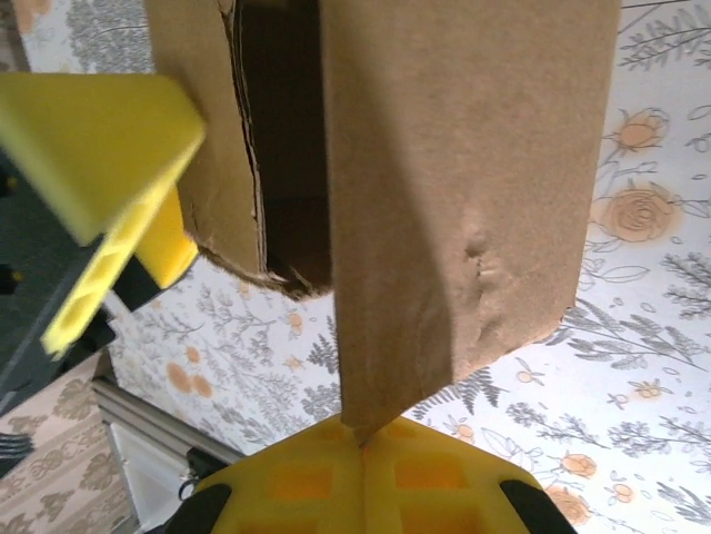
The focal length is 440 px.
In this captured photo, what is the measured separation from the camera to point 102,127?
0.277 feet

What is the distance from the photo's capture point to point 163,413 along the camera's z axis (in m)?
0.552

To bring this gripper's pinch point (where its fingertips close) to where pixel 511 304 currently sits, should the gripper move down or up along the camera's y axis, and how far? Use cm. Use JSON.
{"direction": "up", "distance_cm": 2.8}

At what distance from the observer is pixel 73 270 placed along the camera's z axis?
8.0cm

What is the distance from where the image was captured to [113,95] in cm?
8.8

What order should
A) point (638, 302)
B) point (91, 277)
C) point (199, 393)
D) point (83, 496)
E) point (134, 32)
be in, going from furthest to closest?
point (83, 496) → point (199, 393) → point (134, 32) → point (638, 302) → point (91, 277)

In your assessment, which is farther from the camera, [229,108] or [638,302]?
[638,302]

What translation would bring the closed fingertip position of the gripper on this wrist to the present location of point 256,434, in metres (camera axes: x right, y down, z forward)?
(-0.108, 0.139, 0.357)

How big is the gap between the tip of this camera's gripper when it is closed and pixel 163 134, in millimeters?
78

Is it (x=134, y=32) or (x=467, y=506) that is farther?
(x=134, y=32)

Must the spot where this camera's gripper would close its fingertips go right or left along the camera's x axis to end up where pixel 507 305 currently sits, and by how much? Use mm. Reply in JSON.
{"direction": "right", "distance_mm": 30}

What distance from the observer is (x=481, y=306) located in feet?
0.286

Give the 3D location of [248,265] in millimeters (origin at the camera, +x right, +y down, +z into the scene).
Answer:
(-27, 0, 107)

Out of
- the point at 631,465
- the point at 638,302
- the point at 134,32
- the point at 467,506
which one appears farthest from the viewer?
the point at 134,32

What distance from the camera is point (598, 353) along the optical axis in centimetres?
23.9

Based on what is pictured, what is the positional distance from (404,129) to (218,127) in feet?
0.171

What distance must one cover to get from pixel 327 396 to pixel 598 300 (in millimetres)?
230

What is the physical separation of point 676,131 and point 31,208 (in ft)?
0.765

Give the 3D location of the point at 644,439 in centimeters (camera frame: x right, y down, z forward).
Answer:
(16.2, 9.8, 24.2)

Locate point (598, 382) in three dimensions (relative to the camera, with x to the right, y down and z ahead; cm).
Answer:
(13.6, 6.6, 24.5)

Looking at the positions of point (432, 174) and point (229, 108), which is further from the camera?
point (229, 108)

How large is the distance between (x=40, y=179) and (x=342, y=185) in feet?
0.183

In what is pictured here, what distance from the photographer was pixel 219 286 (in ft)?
1.300

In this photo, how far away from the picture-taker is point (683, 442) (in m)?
0.232

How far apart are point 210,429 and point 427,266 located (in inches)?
19.61

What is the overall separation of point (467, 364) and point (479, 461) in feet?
0.082

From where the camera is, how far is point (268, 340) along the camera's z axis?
1.267 feet
